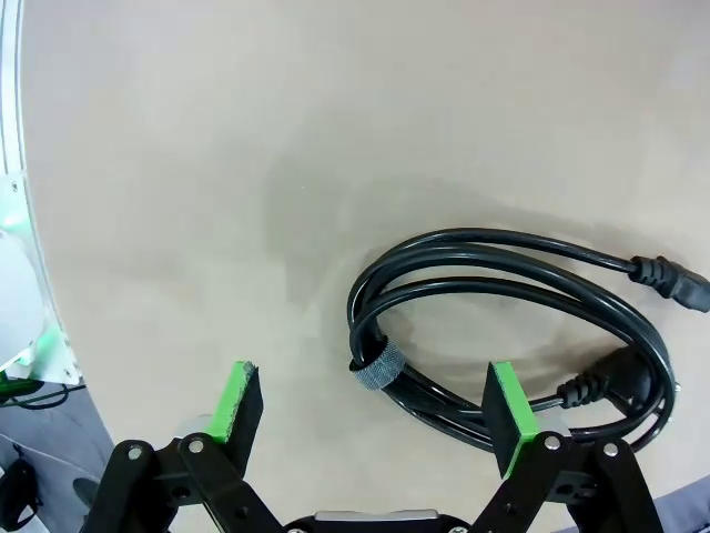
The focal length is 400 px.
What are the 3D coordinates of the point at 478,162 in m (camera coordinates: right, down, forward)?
(0.048, -0.045, 0.153)

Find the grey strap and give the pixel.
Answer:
[377, 364]

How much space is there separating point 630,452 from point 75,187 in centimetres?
23.8

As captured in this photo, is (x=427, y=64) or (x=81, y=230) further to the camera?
(x=81, y=230)

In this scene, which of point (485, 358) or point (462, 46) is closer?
point (462, 46)

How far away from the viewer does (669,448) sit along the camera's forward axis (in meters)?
0.209

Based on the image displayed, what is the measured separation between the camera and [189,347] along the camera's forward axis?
185 millimetres

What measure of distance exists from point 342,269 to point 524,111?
10.0 centimetres

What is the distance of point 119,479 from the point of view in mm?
77

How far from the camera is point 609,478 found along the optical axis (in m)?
0.075

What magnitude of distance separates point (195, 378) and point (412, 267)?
12.3 cm

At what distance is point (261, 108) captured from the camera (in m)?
0.148

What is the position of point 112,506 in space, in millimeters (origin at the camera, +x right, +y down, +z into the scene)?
(-55, 52, 69)

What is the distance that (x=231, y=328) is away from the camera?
0.181m

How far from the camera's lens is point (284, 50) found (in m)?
0.140

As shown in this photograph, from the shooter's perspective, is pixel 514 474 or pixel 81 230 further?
pixel 81 230

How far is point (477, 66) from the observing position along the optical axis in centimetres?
14.0

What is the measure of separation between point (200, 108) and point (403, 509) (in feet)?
0.802
